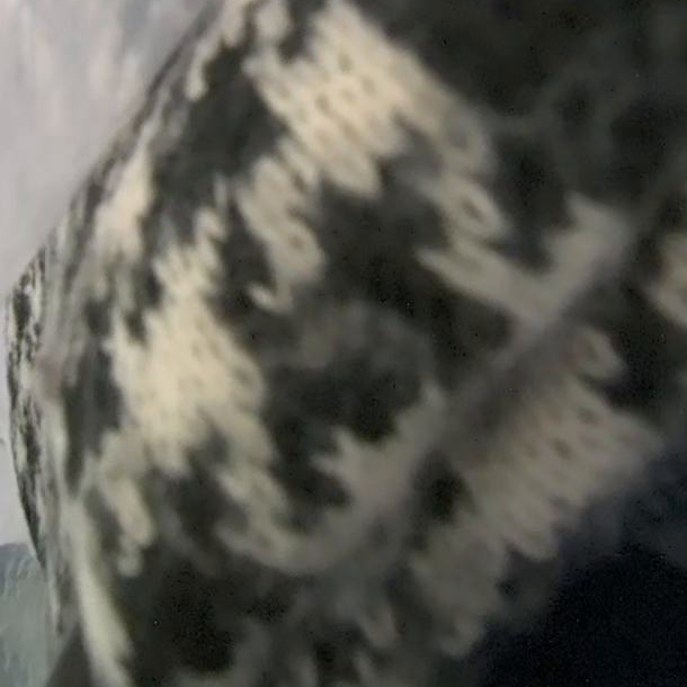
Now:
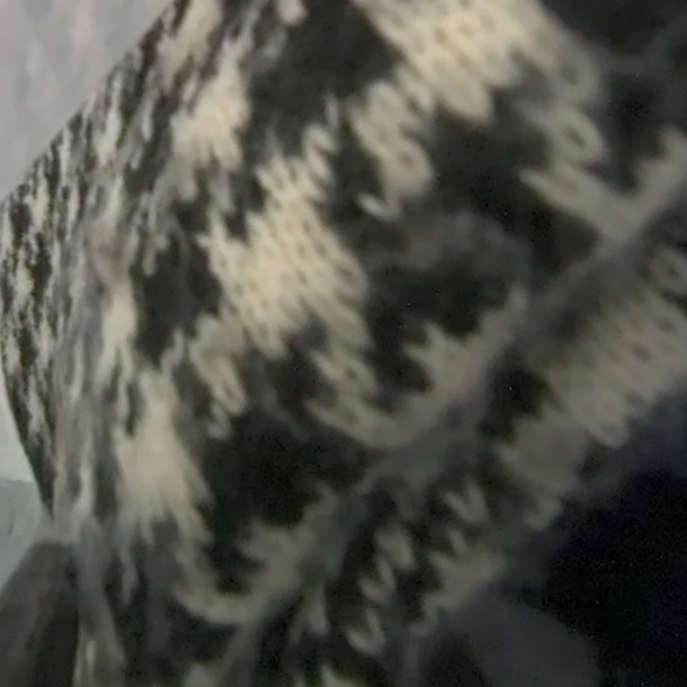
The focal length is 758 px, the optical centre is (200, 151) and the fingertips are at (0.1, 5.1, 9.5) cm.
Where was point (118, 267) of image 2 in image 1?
[50, 378]
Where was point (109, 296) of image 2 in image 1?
[48, 409]
